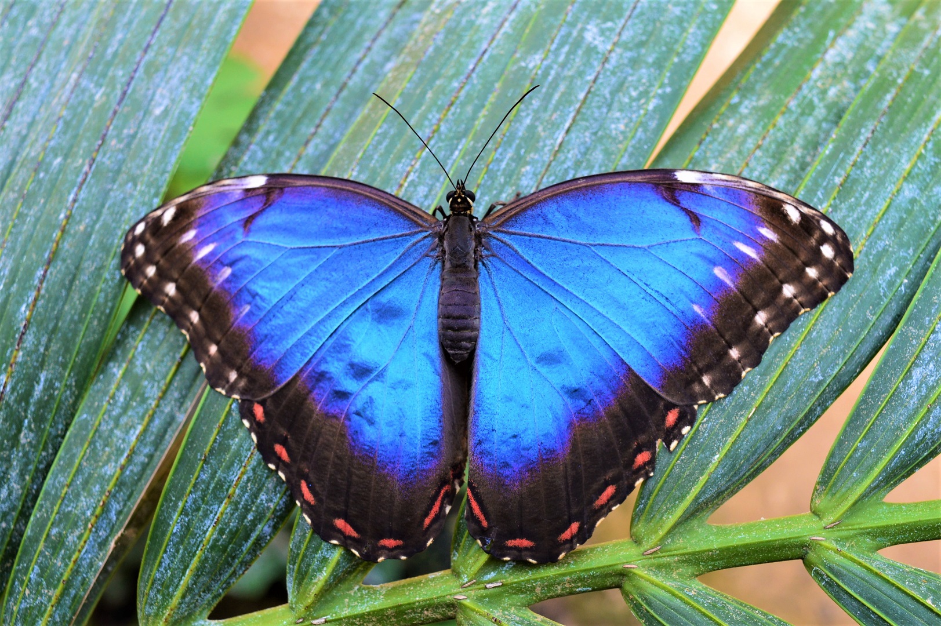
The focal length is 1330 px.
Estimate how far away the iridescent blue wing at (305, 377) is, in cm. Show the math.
Edge pixels: (179, 197), (433, 538)
True size ≈ 7.6 cm
Apparent size = sqrt((433 - 179)^2 + (538 - 197)^2) = 425 px
Depth = focal length * true size / apparent size = 1330 * 7.6 / 425 = 23.8 cm
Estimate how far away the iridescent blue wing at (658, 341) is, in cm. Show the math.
Edge pixels: (473, 536), (811, 206)
True size ≈ 7.9 cm
Apparent size = sqrt((811 - 473)^2 + (536 - 206)^2) = 472 px
Depth = focal length * true size / apparent size = 1330 * 7.9 / 472 = 22.3 cm
